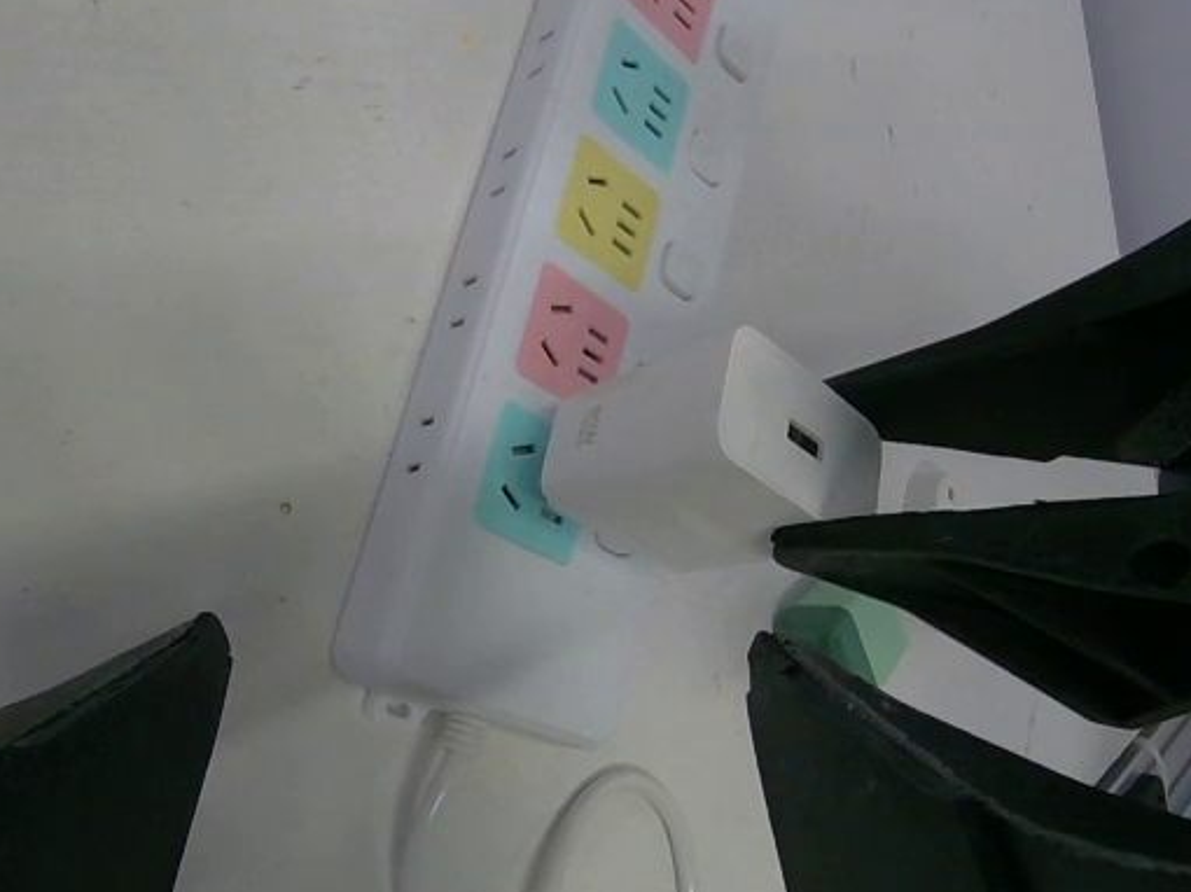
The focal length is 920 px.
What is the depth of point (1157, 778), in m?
0.569
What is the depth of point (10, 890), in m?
0.087
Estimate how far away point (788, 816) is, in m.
0.127
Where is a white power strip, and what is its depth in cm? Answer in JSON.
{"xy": [489, 610], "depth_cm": 22.8}
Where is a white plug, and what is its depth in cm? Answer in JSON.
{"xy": [713, 447], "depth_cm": 17.6}
